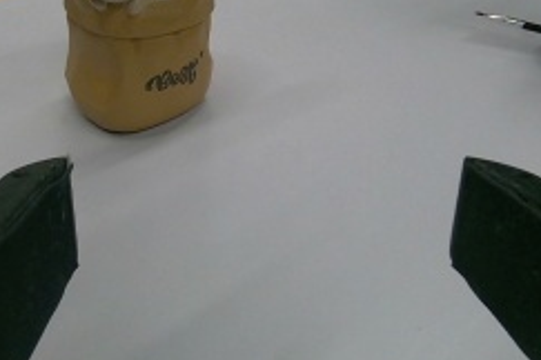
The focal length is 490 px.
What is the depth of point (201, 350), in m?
0.185
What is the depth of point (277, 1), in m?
0.420
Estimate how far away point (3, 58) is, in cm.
32.7
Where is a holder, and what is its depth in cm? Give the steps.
Pixel: (139, 56)
Endpoints: (70, 28), (210, 28)
Span in the image = 210 - 70 = 140 px
Actual span ≈ 7.4 cm
Distance = focal length × actual span / span in the image = 490 × 7.4 / 140 = 25.9 cm
